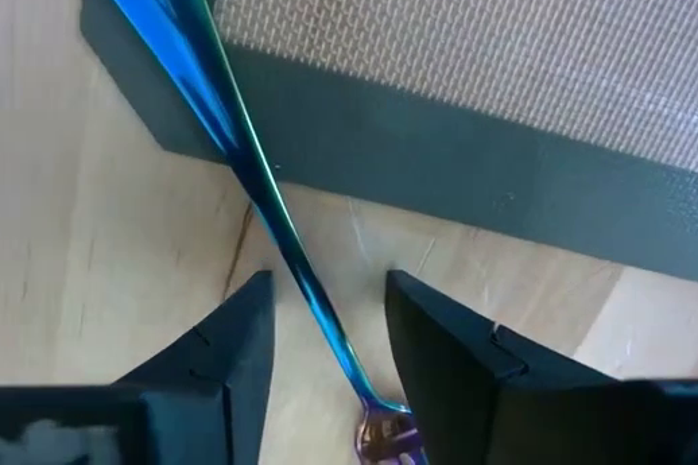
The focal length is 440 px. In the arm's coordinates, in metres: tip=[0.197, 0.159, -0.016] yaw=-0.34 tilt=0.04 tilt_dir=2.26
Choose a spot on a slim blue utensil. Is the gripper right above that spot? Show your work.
Slim blue utensil: at (275, 223)
Where the gripper would land: (340, 294)
Error right in the image ≈ -0.015 m
Error up in the image ≈ 0.021 m
Image right, in the arm's axes = (cos(yaw), sin(yaw)) = (cos(-0.34), sin(-0.34)) = (0.943, -0.333)
Image up, in the arm's axes = (-sin(yaw), cos(yaw)) = (0.333, 0.943)
Move = error right * image right + error up * image up = -0.015 * (0.943, -0.333) + 0.021 * (0.333, 0.943) = (-0.007, 0.025) m
New position = tip + move = (0.197, 0.159) + (-0.007, 0.025) = (0.190, 0.184) m
Length of the move = sqrt((-0.007)^2 + 0.025^2) = 0.026 m
Lined up (within 0.02 m)? 0.026 >= 0.02, so no
